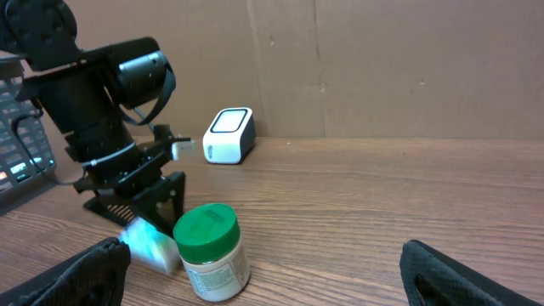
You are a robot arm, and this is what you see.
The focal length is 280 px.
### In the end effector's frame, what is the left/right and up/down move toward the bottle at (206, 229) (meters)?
left: 0.063 meters, down: 0.114 meters

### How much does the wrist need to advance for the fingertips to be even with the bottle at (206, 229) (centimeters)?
14.5 centimeters

